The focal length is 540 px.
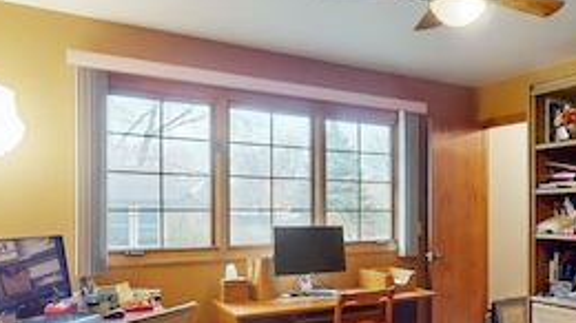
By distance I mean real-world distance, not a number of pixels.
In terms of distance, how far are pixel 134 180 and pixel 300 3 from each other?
5.04ft

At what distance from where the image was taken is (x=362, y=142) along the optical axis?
4.29m

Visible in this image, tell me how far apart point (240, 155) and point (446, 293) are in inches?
76.7

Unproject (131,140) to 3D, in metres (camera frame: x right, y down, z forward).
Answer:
(-0.88, -0.11, 3.73)

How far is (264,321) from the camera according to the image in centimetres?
383

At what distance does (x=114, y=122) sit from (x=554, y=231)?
2896mm

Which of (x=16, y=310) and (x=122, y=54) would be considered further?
(x=122, y=54)

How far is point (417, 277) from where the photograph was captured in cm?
426

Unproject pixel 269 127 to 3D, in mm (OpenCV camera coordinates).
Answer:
(-78, -227, 4009)

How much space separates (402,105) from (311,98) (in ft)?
2.41

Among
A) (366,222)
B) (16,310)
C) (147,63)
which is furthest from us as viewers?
(366,222)

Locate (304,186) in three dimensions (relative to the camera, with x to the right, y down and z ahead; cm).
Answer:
(16, 20, 408)

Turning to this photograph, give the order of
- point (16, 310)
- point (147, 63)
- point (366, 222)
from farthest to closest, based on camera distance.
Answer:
point (366, 222), point (147, 63), point (16, 310)

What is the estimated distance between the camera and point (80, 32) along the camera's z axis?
3534 mm

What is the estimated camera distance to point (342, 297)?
316cm

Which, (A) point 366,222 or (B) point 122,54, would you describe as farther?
(A) point 366,222

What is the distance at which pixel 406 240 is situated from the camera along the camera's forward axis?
413cm

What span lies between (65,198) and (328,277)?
1.73 m

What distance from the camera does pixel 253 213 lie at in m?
3.92

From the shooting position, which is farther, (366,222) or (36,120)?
(366,222)

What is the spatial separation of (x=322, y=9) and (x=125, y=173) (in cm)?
159

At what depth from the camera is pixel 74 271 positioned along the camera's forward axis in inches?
134

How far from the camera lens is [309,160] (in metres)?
4.09
